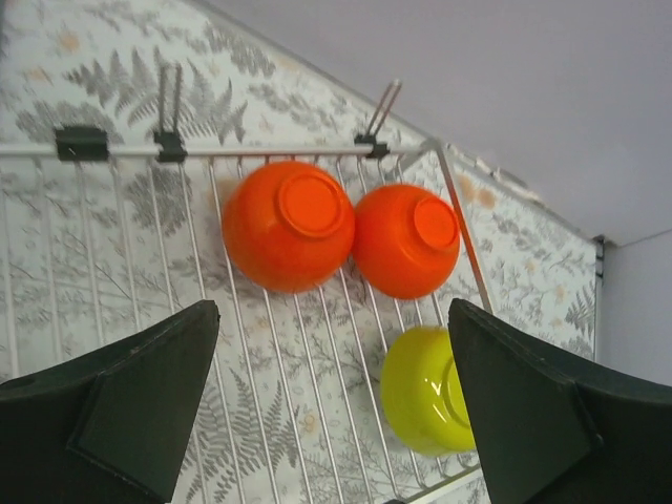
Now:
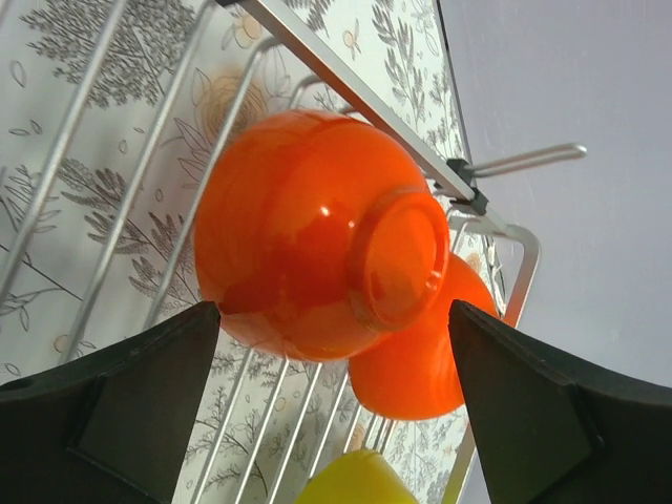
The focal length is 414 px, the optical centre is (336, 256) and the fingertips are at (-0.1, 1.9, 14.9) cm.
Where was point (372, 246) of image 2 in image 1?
[282, 208]
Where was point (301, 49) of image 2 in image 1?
[221, 156]
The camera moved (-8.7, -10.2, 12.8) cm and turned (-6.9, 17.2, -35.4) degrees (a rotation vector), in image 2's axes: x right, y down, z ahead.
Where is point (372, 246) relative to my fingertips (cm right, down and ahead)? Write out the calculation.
Match in image 1: (282, 208)
Lens distortion: small
Corrected for the turn = (282, 208) rotated by (6.9, -17.2, 35.4) degrees = (211, 89)
Shift in x = 211 - 372 = -161 px
Pixels from centre = 211 - 336 = -125 px
Depth = (focal length · move right - pixels from centre · move ahead) / shift = (414 · (-8.7) - (-125) · 12.8) / (-161) = (-3601.8 - (-1600)) / (-161) = -2001.8 / (-161) = 12.4 cm
Right of the camera = (x - centre x) · depth / focal length = (372 - 336) · 12.4 / 414 = 1.1 cm
Down from the camera = (y - centre y) · depth / focal length = (246 - 256) · 12.4 / 414 = -0.3 cm
From the fingertips = (right, down, depth) - fingertips = (1.1, -0.3, 12.4) - (-0.1, 1.9, 14.9) = (1.2, -2.2, -2.5) cm
If I closed now, would that point be between the fingertips? no
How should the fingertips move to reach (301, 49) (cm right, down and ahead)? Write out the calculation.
Match in image 1: (221, 156)
Lens distortion: small
Corrected for the turn = (221, 156) rotated by (6.9, -17.2, 35.4) degrees = (184, -9)
Shift in x = 184 - 301 = -117 px
Pixels from centre = 184 - 336 = -152 px
Depth = (focal length · move right - pixels from centre · move ahead) / shift = (414 · (-8.7) - (-152) · 12.8) / (-117) = (-3601.8 - (-1945.6)) / (-117) = -1656.2 / (-117) = 14.2 cm
Right of the camera = (x - centre x) · depth / focal length = (301 - 336) · 14.2 / 414 = -1.2 cm
Down from the camera = (y - centre y) · depth / focal length = (49 - 256) · 14.2 / 414 = -7.1 cm
From the fingertips = (right, down, depth) - fingertips = (-1.2, -7.1, 14.2) - (-0.1, 1.9, 14.9) = (-1.1, -9.0, -0.7) cm
If I closed now, would that point be between the fingertips? no
